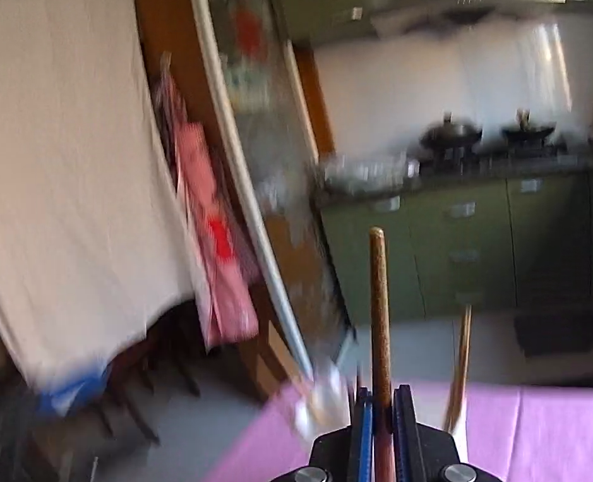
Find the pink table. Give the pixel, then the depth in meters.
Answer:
[569, 434], 0.327 meters

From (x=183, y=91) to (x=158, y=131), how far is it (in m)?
0.17

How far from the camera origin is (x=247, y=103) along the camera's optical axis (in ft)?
4.77

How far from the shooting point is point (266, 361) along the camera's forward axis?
1555mm

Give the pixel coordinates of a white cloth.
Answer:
(45, 156)

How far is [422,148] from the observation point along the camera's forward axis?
2028 millimetres

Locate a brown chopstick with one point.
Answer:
(380, 314)

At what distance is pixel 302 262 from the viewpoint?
166.5 centimetres

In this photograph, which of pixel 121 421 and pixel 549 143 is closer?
pixel 549 143

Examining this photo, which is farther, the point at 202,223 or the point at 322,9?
the point at 322,9

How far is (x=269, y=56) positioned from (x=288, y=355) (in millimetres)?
1326

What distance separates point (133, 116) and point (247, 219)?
0.58m

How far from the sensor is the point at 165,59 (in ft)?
4.26

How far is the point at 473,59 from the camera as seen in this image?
6.101 feet

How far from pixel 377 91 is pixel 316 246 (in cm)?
98.5

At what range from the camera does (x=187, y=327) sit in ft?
7.84

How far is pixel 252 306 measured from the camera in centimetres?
142.0

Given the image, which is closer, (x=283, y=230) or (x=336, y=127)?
(x=283, y=230)

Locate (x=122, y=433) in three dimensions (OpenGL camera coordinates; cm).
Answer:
(-103.1, -100.2, -184.0)

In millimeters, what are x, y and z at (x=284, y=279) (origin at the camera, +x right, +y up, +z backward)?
(-46, -144, -1476)
